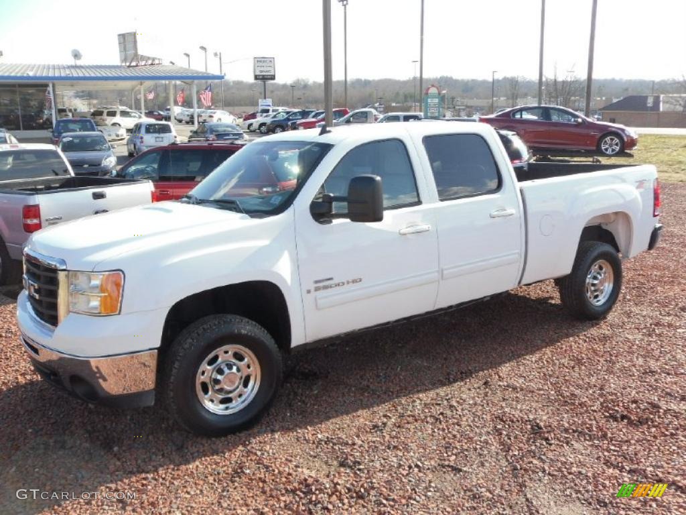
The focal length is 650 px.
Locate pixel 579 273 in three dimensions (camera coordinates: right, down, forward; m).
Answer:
(2.11, 0.15, 5.78)

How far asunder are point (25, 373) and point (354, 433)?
278 cm

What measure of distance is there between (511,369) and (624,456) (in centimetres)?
137

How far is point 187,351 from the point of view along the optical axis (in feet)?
12.3

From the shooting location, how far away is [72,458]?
382 centimetres

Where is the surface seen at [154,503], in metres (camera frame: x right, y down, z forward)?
(-0.98, 1.27, 3.35)

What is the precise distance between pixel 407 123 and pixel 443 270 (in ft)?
3.94

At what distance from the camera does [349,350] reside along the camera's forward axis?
18.2 feet

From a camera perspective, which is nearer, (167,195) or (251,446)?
(251,446)

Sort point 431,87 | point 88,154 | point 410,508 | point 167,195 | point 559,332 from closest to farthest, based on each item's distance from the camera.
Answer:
point 410,508 → point 559,332 → point 167,195 → point 88,154 → point 431,87

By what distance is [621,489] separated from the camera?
11.1 feet

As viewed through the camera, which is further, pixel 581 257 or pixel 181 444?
pixel 581 257

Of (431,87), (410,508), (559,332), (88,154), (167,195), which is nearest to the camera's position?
(410,508)

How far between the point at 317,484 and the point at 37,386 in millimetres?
2544

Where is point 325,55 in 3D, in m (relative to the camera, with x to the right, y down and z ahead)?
(-0.34, -3.90, 12.56)

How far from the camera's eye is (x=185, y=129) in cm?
5234

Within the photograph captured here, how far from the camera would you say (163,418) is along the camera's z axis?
14.2 ft

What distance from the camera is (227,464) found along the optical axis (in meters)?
3.72

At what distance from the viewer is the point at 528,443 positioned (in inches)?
152

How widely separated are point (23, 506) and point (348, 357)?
2.66m

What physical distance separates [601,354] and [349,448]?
8.31 feet

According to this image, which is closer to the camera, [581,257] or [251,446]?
[251,446]

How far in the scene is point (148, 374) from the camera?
3717mm
